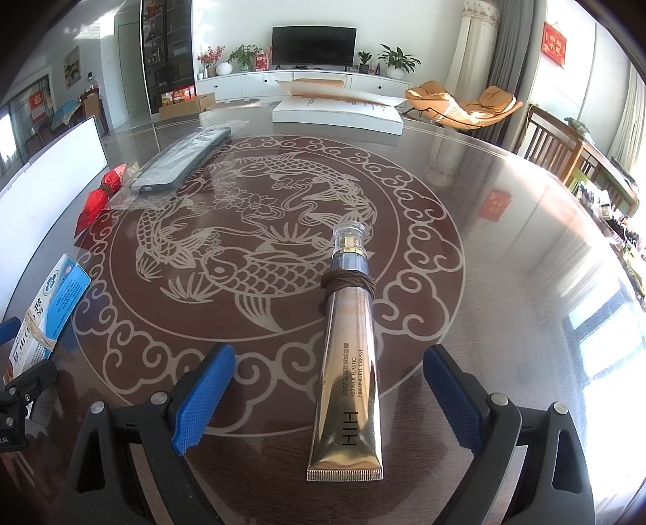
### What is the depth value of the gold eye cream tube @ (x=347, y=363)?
~9.7 centimeters

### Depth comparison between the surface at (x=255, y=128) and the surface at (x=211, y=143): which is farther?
the surface at (x=255, y=128)

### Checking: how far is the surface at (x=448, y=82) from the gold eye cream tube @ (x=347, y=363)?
~288.6 centimeters

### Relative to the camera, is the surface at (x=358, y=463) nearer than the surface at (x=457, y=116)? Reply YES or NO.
YES

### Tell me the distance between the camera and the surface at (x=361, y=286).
~12.4 centimeters

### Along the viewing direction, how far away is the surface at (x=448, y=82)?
~173.1 centimeters

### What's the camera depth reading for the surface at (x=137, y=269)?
~14.2 centimeters

